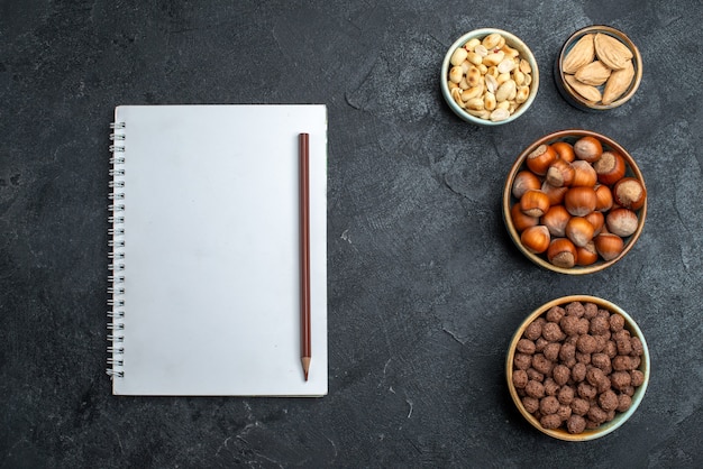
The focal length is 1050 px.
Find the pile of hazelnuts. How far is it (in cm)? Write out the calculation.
Location: (575, 202)
Edges: (511, 208), (646, 196)
Apparent span = √((646 − 511)² + (208 − 196)²) = 136 px
Real span ≈ 9.6 cm
Distance from the camera = focal length × real span ÷ apparent span = 1050 × 9.6 ÷ 136 = 74.1 cm
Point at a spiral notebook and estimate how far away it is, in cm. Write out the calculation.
Location: (216, 250)
Edges: (211, 394), (220, 104)
Apparent span = √((220 − 211)² + (394 − 104)²) = 290 px
Real span ≈ 21.3 cm
Distance from the camera = focal length × real span ÷ apparent span = 1050 × 21.3 ÷ 290 = 77.1 cm
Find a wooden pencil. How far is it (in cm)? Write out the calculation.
Location: (306, 253)
Edges: (303, 134), (306, 380)
Apparent span = √((306 − 303)² + (380 − 134)²) = 246 px
Real span ≈ 17.9 cm
Distance from the camera = focal length × real span ÷ apparent span = 1050 × 17.9 ÷ 246 = 76.4 cm
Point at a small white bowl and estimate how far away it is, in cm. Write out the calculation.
Location: (509, 43)
Edges: (444, 95), (533, 56)
Apparent span = √((533 − 444)² + (95 − 56)²) = 97 px
Real span ≈ 7.1 cm
Distance from the camera = focal length × real span ÷ apparent span = 1050 × 7.1 ÷ 97 = 76.9 cm
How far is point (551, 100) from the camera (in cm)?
78.7
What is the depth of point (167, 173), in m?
0.776
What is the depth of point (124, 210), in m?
0.776
